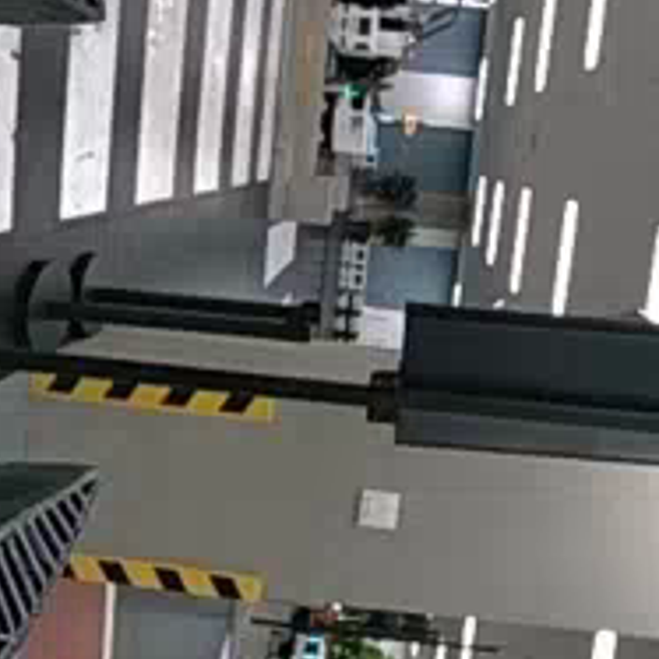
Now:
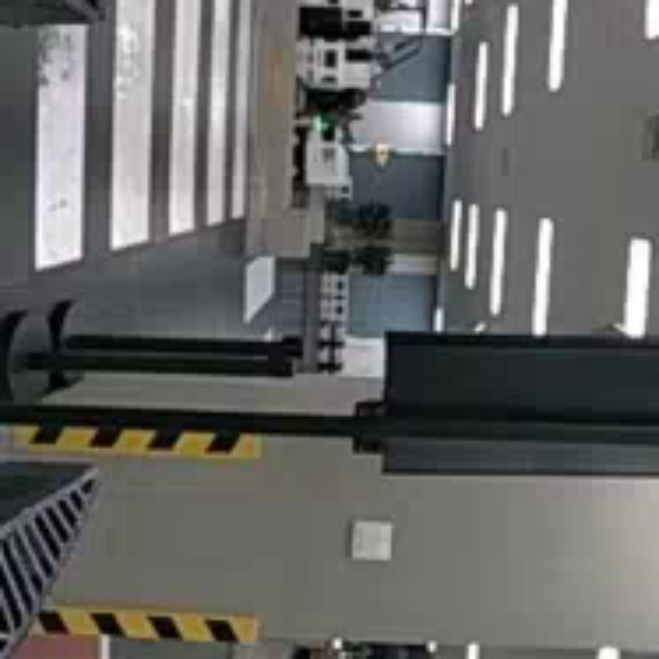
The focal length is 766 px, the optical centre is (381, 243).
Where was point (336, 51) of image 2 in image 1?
[370, 18]
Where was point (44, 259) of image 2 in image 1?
[68, 209]
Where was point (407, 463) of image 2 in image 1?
[420, 436]
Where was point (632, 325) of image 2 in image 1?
[655, 312]
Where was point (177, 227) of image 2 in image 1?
[202, 186]
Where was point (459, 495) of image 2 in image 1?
[469, 471]
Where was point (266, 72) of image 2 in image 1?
[298, 35]
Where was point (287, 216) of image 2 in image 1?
[311, 182]
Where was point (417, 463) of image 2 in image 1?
[431, 436]
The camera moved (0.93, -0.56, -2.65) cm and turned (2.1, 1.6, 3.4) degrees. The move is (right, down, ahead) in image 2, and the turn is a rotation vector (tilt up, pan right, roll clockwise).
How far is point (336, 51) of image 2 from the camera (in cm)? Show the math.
In image 1: (370, 18)
Lens distortion: small
Corrected for the turn = (370, 18) rotated by (-2.1, -1.6, -3.4) degrees = (336, 50)
Parallax in y = 50 - 51 = -1 px, too small to triangulate
Depth ≈ 939.6 cm
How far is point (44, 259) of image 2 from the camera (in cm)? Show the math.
In image 1: (68, 209)
Lens distortion: small
Corrected for the turn = (68, 209) rotated by (-2.1, -1.6, -3.4) degrees = (42, 256)
Parallax in y = 256 - 259 = -3 px, too small to triangulate
Depth ≈ 261.4 cm
